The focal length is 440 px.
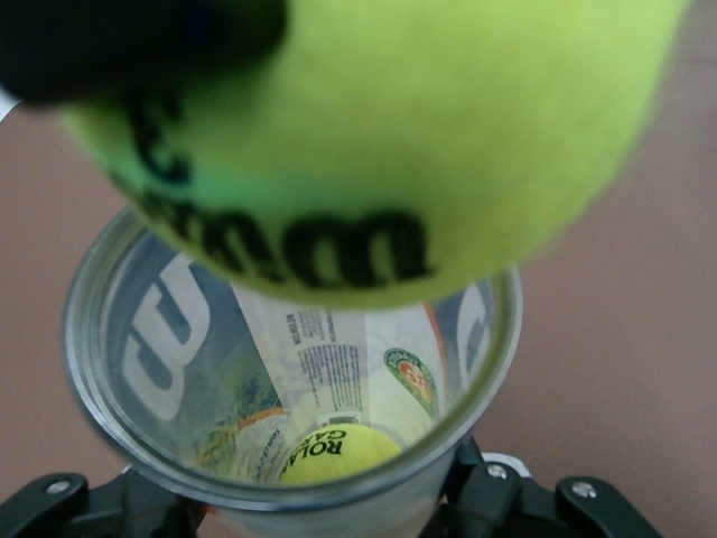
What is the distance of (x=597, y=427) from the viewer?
10.41 inches

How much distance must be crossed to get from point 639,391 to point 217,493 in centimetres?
29.0

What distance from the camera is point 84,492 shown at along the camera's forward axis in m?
0.11

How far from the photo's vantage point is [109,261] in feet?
0.36

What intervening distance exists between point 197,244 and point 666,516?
0.29 m

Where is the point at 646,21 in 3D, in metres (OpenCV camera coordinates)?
(0.047, -0.041, 0.071)

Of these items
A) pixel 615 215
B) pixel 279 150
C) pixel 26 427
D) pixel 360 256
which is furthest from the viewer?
pixel 615 215

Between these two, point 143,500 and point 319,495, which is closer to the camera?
point 319,495

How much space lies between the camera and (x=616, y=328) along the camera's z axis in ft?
1.02

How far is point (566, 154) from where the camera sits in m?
0.08

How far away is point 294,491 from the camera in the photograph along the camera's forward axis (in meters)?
0.08

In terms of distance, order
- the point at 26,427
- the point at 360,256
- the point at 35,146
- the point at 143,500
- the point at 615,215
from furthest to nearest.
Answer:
the point at 35,146 → the point at 615,215 → the point at 26,427 → the point at 143,500 → the point at 360,256

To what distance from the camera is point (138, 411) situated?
0.10m

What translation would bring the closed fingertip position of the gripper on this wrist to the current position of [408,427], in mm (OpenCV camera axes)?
(30, 4, 22)

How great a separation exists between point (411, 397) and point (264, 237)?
13.7 centimetres

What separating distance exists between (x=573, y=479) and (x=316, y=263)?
92 mm

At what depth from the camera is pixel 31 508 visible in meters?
0.10

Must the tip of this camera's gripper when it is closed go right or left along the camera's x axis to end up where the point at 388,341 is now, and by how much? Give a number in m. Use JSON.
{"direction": "right", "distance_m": 0.021}

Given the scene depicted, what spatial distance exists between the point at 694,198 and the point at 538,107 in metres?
0.44

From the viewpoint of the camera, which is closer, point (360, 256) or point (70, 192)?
point (360, 256)

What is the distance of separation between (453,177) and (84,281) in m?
0.09

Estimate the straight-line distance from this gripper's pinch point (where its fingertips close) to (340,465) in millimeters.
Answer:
12

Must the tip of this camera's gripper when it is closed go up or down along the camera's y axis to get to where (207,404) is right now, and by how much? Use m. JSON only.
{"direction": "up", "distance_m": 0.018}

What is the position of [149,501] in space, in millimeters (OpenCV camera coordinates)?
(-47, 51, 96)

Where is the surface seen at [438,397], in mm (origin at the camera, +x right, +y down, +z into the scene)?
(29, 47, 166)

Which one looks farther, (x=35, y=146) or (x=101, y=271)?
(x=35, y=146)

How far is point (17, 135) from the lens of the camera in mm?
457
